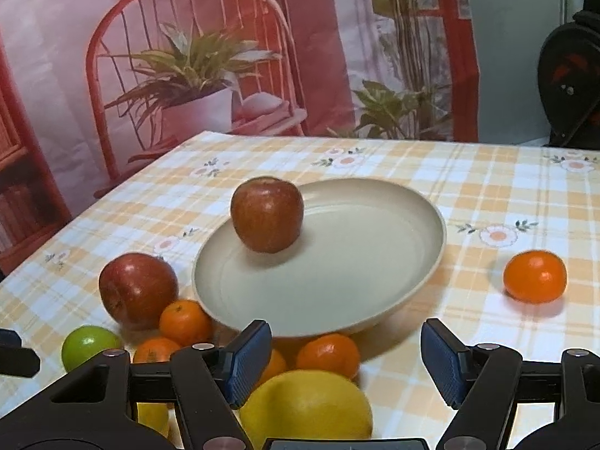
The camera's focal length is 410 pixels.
If the camera stays put, does the exercise bike seen at (597, 99) need to go right or left to end up horizontally centred?
Answer:
left
In which horizontal direction must the tangerine seen at (536, 277) be translated to be centred in the frame?
Answer:
left
Along the horizontal axis of the image, is the apple seen at (265, 205) left or right of the tangerine seen at (536, 277)?
Answer:
left
Can you tell me if the apple seen at (265, 205) is narrow enough for a gripper that opens to 14 centimeters?
Answer:
yes
